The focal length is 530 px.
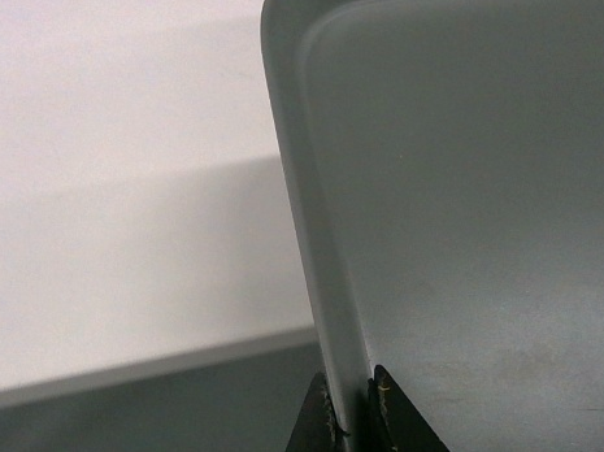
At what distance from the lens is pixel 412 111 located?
0.451 feet

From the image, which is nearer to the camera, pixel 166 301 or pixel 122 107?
pixel 166 301

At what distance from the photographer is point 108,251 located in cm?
22.8

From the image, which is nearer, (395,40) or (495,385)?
(495,385)

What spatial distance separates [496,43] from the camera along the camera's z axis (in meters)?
0.149

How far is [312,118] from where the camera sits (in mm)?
137

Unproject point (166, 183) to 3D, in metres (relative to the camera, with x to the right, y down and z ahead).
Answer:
(-0.063, -0.019, 0.246)

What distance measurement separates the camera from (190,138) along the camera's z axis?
26.0cm

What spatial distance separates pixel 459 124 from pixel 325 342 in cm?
7.1

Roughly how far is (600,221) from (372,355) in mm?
62

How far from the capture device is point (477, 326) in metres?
0.109

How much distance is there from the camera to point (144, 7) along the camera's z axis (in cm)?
31.2

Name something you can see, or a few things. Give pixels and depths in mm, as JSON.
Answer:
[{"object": "checkout", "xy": [70, 182], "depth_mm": 248}]

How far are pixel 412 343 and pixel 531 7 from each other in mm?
109

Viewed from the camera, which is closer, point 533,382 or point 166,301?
point 533,382

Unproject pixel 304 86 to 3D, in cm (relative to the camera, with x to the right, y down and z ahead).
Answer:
(0.1, -3.7, 14.2)

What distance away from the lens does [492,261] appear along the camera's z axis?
116 mm

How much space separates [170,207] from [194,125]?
49 mm
